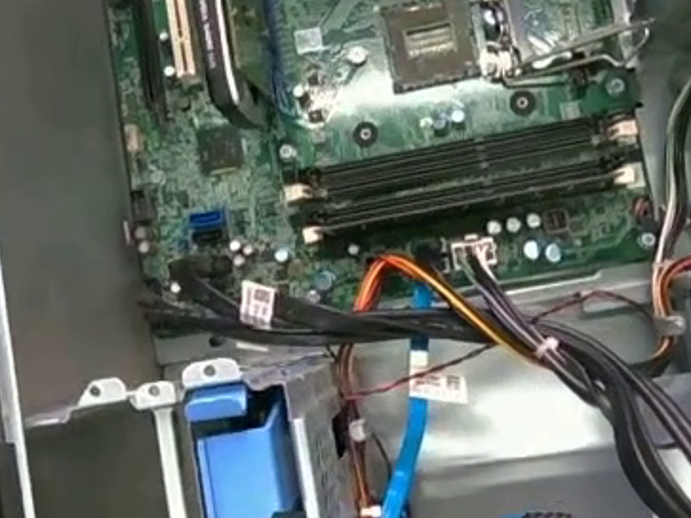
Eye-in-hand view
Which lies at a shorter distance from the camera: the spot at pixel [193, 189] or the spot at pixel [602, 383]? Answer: The spot at pixel [602, 383].
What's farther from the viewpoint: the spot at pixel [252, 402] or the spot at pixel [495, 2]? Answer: The spot at pixel [495, 2].
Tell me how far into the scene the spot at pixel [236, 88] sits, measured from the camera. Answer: 30.6 centimeters.
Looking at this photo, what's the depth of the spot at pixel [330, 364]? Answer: 30.7 centimeters.
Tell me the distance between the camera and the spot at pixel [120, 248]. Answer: 35.9 centimeters.
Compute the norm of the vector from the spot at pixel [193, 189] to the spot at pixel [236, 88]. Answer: 8.4 centimeters.
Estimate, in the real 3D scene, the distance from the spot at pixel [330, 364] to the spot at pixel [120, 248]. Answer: 12.2 centimeters.
